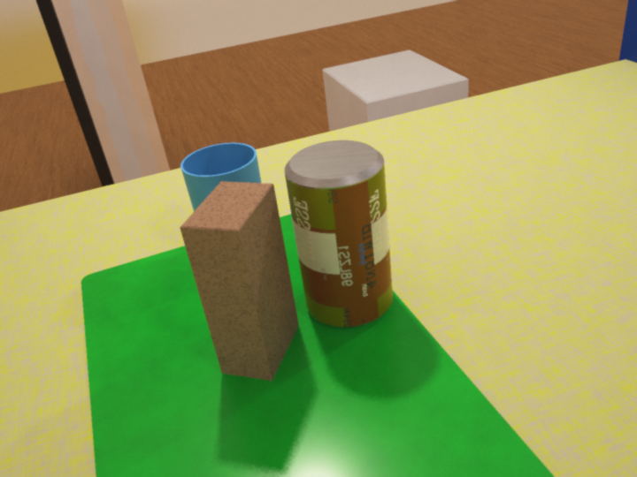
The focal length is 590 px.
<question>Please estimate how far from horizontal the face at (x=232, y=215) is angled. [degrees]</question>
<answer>About 0°</answer>
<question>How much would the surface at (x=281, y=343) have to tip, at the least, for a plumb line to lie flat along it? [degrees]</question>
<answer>About 0°</answer>
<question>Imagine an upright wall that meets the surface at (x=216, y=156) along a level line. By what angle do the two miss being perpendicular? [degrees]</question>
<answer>About 89°</answer>
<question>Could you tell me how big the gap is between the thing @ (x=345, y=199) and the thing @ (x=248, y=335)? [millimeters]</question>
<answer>About 11 mm</answer>
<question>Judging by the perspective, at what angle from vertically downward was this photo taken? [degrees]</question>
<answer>About 57°</answer>
